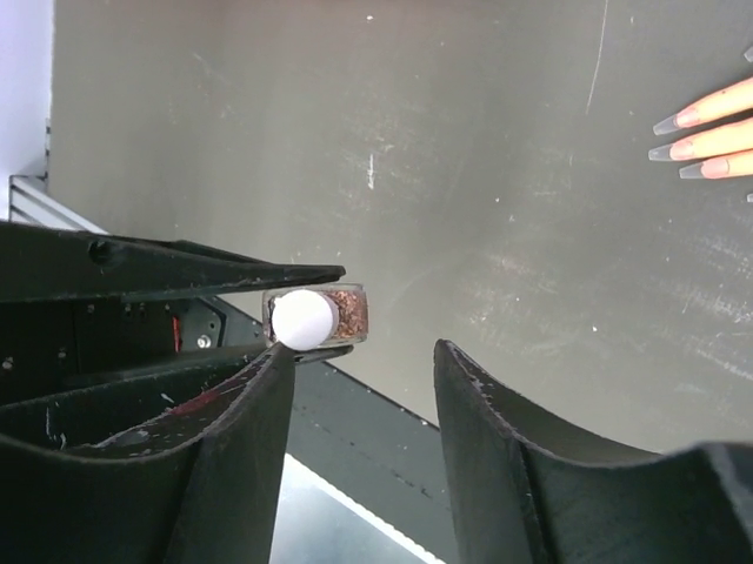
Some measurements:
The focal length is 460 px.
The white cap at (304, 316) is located 1 inch from the end effector's fingertips.
